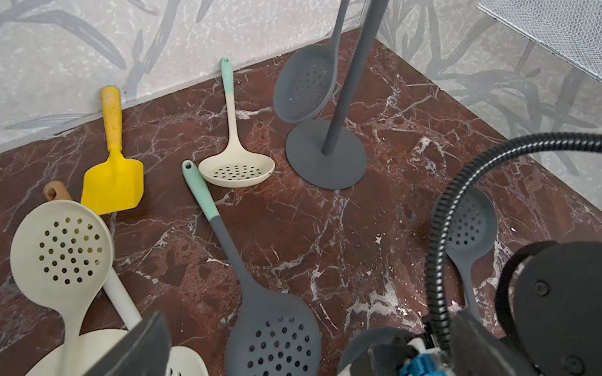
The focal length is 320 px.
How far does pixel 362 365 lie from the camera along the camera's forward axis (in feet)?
0.562

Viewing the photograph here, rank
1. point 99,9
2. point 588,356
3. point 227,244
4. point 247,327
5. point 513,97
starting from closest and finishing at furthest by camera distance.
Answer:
point 588,356 < point 247,327 < point 227,244 < point 99,9 < point 513,97

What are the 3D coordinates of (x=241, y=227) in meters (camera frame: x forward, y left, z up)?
(0.438, 0.079, -0.047)

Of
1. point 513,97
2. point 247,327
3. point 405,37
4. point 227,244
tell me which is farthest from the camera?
point 405,37

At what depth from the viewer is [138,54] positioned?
49.5cm

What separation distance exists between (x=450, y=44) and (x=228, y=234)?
2.109ft

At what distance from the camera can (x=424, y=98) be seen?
2.215 feet

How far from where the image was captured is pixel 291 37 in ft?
2.279

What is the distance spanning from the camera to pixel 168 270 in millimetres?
394

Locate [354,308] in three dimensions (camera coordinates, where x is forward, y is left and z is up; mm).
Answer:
(411, -67, -136)

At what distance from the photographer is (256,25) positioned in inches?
23.89

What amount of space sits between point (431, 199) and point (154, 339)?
1.652 ft

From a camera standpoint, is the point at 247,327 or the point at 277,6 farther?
the point at 277,6

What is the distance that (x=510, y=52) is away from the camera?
62.1 cm

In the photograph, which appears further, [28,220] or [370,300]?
[370,300]

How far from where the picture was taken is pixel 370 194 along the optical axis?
508mm

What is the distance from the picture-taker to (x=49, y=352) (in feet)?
1.098

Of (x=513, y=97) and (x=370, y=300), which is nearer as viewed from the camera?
(x=370, y=300)

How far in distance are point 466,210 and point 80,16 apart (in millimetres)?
598

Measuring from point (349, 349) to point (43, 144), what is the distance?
467 mm

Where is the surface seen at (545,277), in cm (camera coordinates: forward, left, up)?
(14.2, -10.7, -3.6)

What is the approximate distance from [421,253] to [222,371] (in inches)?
11.52

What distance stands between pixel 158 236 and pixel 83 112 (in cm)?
24.8
